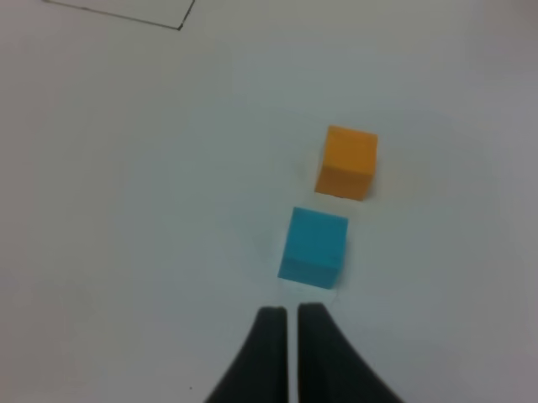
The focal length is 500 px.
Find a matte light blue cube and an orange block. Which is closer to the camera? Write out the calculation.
Matte light blue cube: pixel (313, 259), depth ≈ 34.3 cm
Orange block: pixel (350, 155), depth ≈ 38.8 cm
Compare the depths: 34.3 < 38.8
Closer to the camera: matte light blue cube
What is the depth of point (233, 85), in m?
0.475
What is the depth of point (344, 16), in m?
0.550
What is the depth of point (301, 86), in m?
0.483
